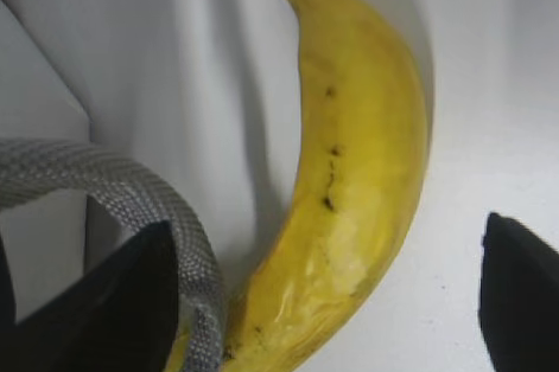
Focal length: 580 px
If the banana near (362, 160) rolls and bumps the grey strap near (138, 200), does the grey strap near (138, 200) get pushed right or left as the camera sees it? Left.
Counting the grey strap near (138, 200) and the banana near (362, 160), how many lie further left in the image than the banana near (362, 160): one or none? One.
